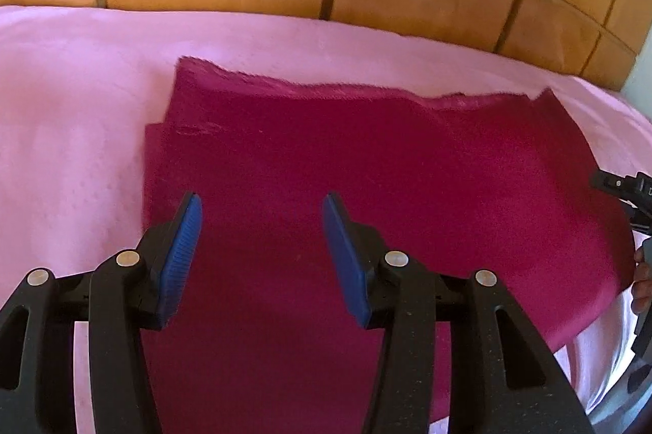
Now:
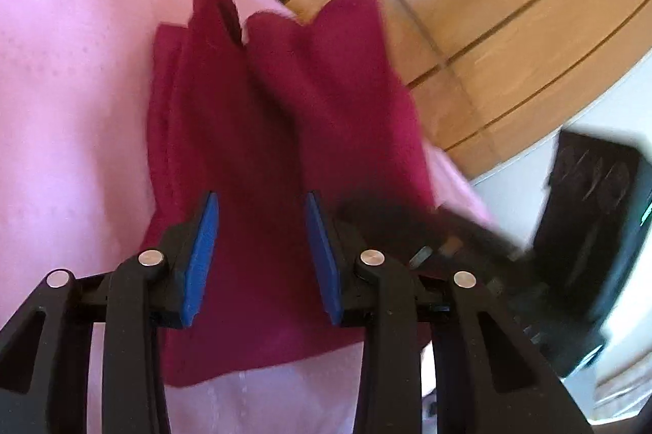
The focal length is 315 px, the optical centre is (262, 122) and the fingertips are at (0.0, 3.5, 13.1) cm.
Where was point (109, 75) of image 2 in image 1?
[102, 199]
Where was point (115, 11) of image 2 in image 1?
[106, 138]
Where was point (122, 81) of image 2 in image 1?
[115, 200]
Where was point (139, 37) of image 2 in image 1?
[131, 150]
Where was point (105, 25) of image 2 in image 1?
[96, 154]
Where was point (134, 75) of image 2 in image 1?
[126, 189]
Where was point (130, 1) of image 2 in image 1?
[123, 119]
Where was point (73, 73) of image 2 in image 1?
[76, 208]
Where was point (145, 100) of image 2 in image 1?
[135, 210]
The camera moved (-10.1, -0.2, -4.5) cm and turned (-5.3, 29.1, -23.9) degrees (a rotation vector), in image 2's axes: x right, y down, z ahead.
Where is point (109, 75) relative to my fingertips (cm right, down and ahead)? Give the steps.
Match in image 1: (102, 199)
Lens distortion: too large to triangulate
Estimated depth ≈ 14.6 cm
Right of the camera ≈ -7.8 cm
Down from the camera ≈ -2.4 cm
From the fingertips = (right, down, depth) − fingertips = (-7.8, -2.4, 14.6) − (0.0, 3.5, 13.1) = (-7.8, -5.9, 1.5) cm
If I closed now, would that point be between the fingertips? no
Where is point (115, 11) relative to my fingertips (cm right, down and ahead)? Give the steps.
Match in image 1: (106, 138)
Lens distortion: large, but it has little effect on this depth
Corrected for the turn = (106, 138) rotated by (5.3, -29.1, 23.9) degrees = (-172, -40)
Disparity in x = -172 − 115 = -287 px
Pixels from centre = -172 − 262 = -434 px
Depth = (focal length × move right − pixels from centre × move ahead) / disparity = (315 × (-10.1) − (-434) × (-4.5)) / (-287) = (-3181.5 − 1953) / (-287) = -5134.5 / (-287) = 17.9 cm
Right of the camera ≈ -9.6 cm
Down from the camera ≈ -7.2 cm
From the fingertips = (right, down, depth) − fingertips = (-9.6, -7.2, 17.9) − (0.0, 3.5, 13.1) = (-9.6, -10.7, 4.8) cm
If I closed now, would that point be between the fingertips? no
